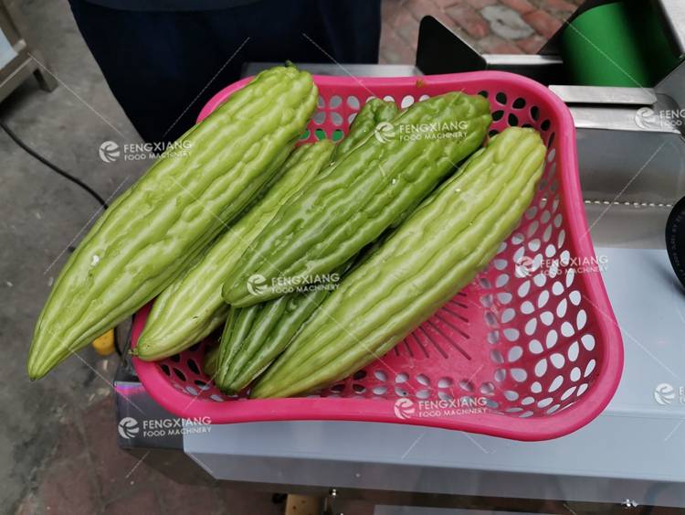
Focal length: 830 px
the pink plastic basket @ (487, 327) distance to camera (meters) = 0.637
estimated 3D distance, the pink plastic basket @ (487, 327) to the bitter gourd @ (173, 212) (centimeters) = 25.3
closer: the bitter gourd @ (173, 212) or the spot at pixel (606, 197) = bitter gourd @ (173, 212)
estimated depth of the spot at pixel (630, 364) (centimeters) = 60.7
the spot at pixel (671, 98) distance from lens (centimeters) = 67.0
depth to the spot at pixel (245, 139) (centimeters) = 59.5
